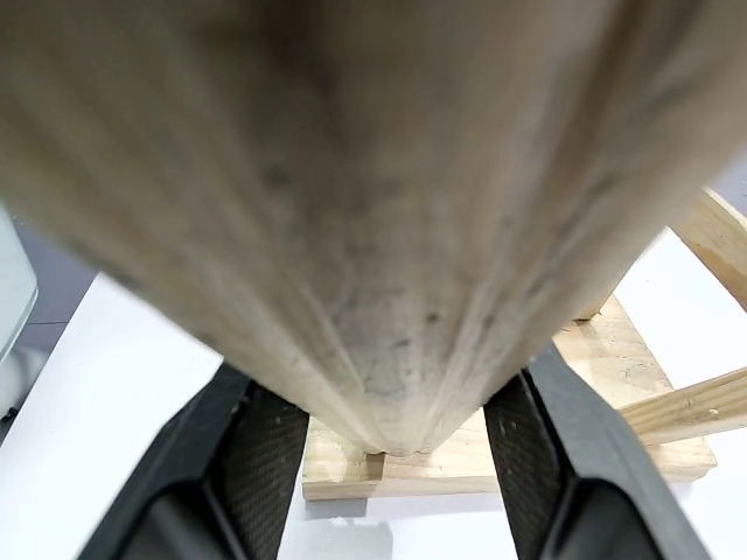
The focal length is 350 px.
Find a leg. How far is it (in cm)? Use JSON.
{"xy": [375, 233], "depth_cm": 4.0}
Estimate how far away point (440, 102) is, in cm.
3.0
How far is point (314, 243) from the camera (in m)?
0.04
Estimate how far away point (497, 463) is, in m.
0.08
